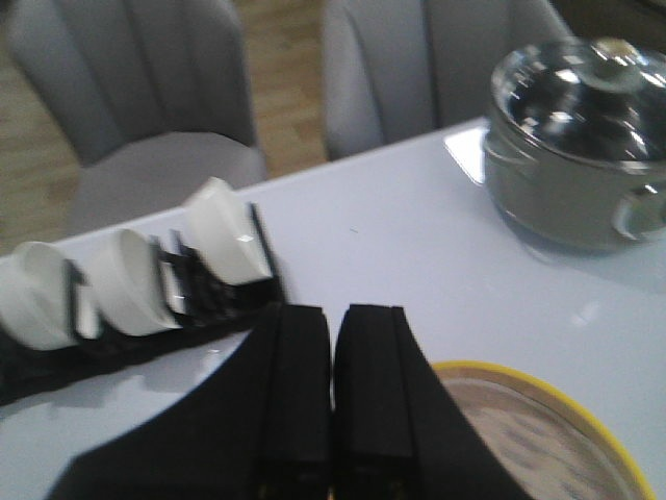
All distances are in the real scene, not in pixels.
pixel [400, 204]–pixel [612, 171] distance ... 0.266 m
pixel [373, 186] → pixel [425, 213] length ... 0.087 m
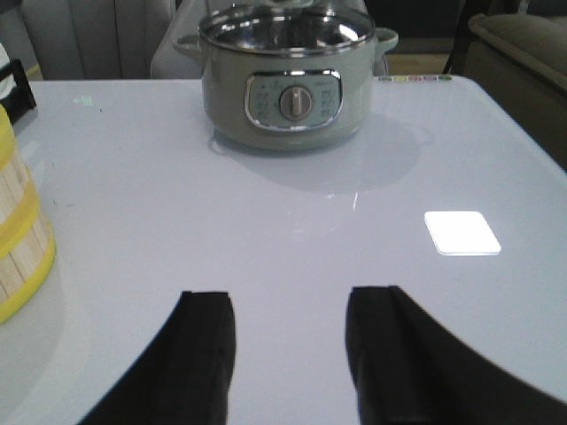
pixel [90, 34]–pixel [75, 266] distance ... 1.231 m
pixel [54, 130] → pixel [434, 245] length ... 0.570 m
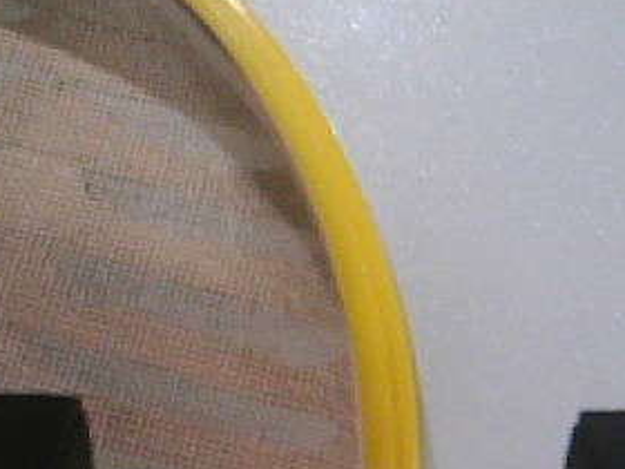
pixel [427, 130]–pixel [469, 219] distance ... 0.021 m
pixel [380, 144] → pixel [516, 12] length ... 0.040 m
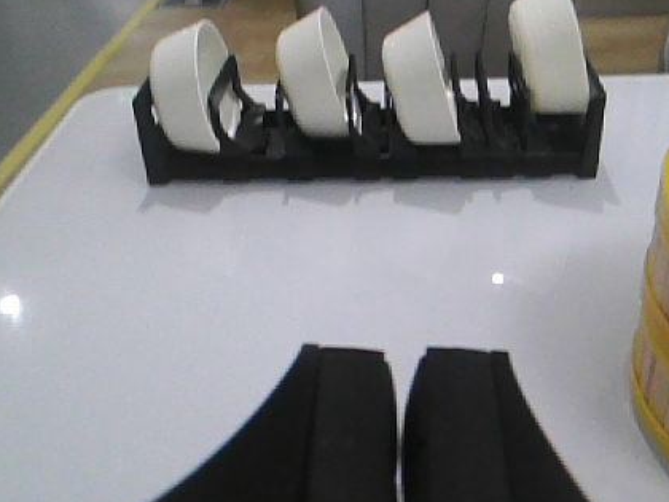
pixel [109, 251]–pixel [480, 163] distance ... 0.318 m
pixel [105, 203] → pixel [317, 470] length ... 0.642 m
